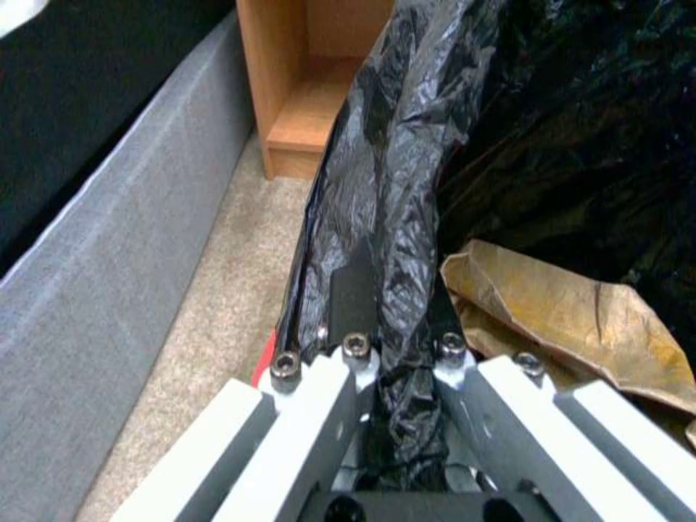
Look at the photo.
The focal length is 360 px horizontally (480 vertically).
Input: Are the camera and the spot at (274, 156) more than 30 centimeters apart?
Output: yes
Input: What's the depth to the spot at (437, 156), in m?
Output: 0.103 meters
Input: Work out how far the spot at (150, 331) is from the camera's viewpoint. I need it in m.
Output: 0.452 meters
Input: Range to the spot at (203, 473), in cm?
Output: 6.3 centimeters
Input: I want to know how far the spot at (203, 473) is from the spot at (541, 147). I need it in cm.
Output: 20.0 centimeters
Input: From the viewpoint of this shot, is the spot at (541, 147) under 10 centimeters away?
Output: no
